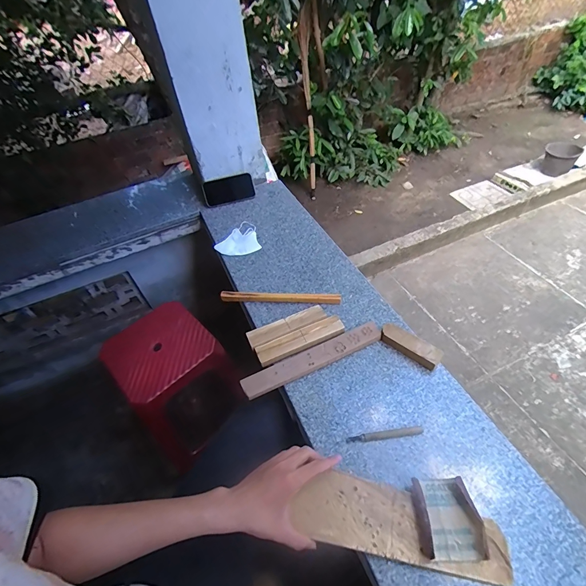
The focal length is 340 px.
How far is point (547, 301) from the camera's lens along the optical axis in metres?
1.748

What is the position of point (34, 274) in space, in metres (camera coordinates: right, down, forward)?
(-0.785, -0.055, 1.035)

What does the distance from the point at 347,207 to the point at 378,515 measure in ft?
7.743

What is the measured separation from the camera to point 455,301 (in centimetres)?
181.6

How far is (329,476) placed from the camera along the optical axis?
21.15 inches

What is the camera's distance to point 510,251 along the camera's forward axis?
1986mm

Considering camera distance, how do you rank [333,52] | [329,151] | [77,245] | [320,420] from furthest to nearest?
[329,151]
[333,52]
[77,245]
[320,420]

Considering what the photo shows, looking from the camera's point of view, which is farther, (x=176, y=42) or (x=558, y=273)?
(x=558, y=273)

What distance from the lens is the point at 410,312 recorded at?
1790 millimetres

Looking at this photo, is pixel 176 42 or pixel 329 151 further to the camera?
pixel 329 151

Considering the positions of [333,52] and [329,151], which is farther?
[329,151]

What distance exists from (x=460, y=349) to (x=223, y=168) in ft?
4.357

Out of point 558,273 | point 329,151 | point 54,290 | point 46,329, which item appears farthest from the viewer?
point 329,151

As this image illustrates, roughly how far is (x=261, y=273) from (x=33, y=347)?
112.2 cm

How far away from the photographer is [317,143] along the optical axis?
2607 mm

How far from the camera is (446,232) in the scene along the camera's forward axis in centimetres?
200.6

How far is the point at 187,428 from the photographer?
4.255 feet

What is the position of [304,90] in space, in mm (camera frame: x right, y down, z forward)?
(85, -1462, 2469)

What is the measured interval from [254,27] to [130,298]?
1.954 meters

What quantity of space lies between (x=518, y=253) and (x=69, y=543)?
228.3 cm

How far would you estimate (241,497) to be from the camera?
46.9cm

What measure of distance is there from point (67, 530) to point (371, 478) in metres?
0.423

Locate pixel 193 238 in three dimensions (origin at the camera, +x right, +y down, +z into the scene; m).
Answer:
(-0.342, -0.186, 1.176)
